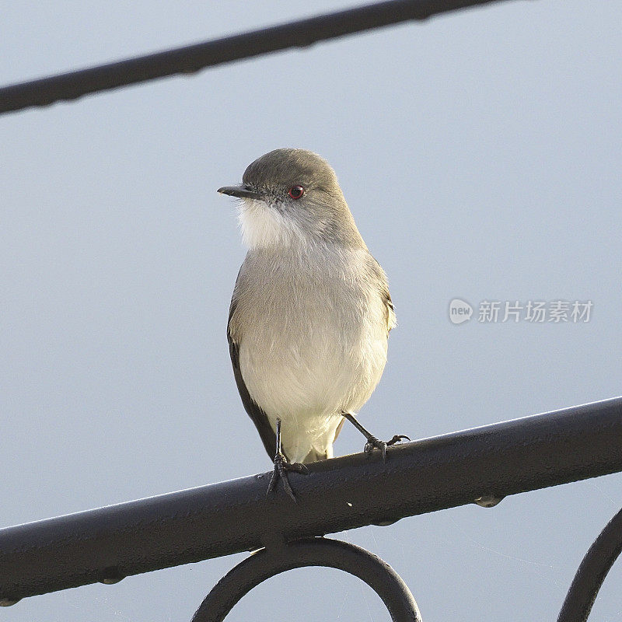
Is the small gray bird @ (305, 309) nearer the camera than pixel (190, 54), or is it the reverse?
pixel (190, 54)
Please tell me the depth of pixel (328, 355) as seen from the camera. Answer in centimetres. Leave out the unit.
48.6
Which is further into the scene, pixel (333, 259) or pixel (545, 478)?
pixel (333, 259)
Measure the small gray bird @ (305, 309) to pixel (328, 355), straight line. Answer in centimetres. Leave out the unit.
1.8
How far would I have to move to get from pixel (190, 54) to pixel (333, 259) in a straight line, in centimetres? Leave out the unit.
18.6
